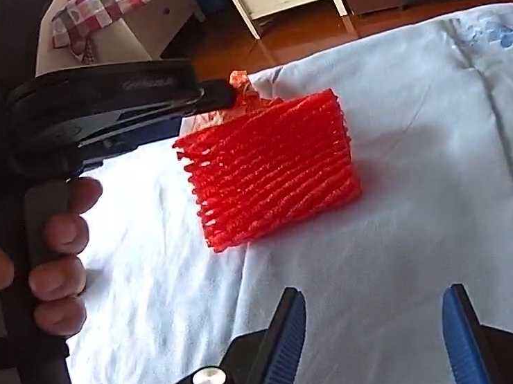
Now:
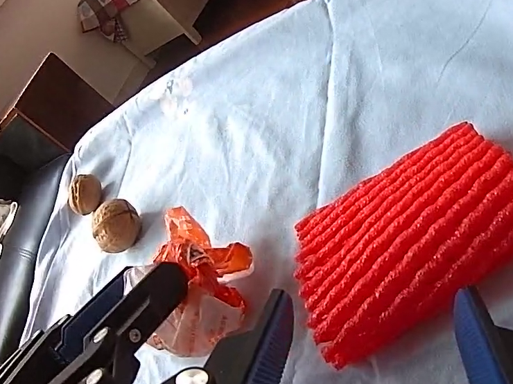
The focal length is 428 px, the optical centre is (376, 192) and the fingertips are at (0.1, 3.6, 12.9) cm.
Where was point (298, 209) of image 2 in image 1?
[222, 292]
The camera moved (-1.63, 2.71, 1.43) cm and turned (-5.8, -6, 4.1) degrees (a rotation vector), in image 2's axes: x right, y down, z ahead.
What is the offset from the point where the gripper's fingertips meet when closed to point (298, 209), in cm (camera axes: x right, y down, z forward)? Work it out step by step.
Match in image 1: (222, 292)
Lens distortion: too large to triangulate
Depth ≈ 20.7 cm
Right of the camera = (x − centre x) × depth / focal length = (298 − 376) × 20.7 / 428 = -3.8 cm
Down from the camera = (y − centre y) × depth / focal length = (209 − 192) × 20.7 / 428 = 0.8 cm
From the fingertips = (right, down, depth) − fingertips = (-3.8, 0.8, 20.7) − (0.1, 3.6, 12.9) = (-3.9, -2.8, 7.8) cm
Between the fingers? no
